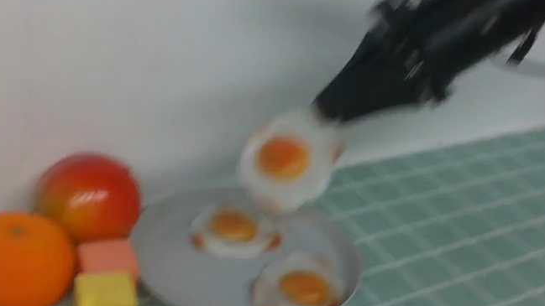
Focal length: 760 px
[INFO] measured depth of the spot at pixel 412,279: 65 cm
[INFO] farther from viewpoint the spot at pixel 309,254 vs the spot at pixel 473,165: The spot at pixel 473,165
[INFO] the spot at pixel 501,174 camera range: 86 cm
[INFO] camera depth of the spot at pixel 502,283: 67 cm
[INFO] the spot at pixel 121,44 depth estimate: 58 cm
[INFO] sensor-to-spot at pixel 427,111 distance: 85 cm
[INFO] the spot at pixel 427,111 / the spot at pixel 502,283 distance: 25 cm
